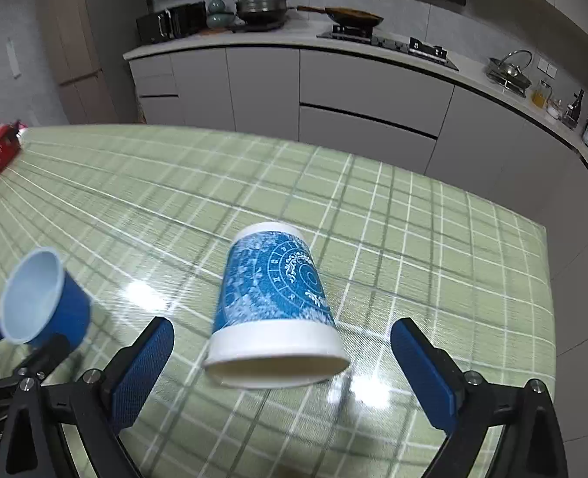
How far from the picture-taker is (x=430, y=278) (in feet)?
0.63

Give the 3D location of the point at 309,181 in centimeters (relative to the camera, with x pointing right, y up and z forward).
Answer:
(1.6, 5.6, 25.7)

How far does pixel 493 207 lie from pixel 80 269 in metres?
0.44

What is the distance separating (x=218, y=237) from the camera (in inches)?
8.45

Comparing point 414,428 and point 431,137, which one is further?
point 431,137

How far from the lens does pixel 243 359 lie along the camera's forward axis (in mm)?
99

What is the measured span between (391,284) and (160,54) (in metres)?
1.90

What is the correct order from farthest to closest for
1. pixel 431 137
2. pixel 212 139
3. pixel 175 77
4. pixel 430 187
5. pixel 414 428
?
pixel 175 77, pixel 431 137, pixel 212 139, pixel 430 187, pixel 414 428

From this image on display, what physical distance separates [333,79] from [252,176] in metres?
1.19

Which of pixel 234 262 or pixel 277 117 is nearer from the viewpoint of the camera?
pixel 234 262

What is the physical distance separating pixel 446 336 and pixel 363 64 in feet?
4.19

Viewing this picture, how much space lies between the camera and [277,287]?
12.4 centimetres

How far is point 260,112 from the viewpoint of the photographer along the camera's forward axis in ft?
4.77

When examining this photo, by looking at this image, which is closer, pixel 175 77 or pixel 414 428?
pixel 414 428

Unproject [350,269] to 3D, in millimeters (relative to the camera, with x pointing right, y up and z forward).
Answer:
(43, -23, 198)

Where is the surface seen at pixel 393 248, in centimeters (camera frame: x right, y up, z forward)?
(8.3, -0.8, 21.1)

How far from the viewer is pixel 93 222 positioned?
0.736 feet

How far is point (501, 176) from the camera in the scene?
115.5cm

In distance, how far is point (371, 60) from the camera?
101.0cm

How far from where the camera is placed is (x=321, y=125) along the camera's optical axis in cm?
140.2

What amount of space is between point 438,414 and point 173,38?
6.887 ft

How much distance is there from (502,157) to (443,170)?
38.0 centimetres

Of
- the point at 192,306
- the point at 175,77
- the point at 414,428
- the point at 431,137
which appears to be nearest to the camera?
the point at 414,428
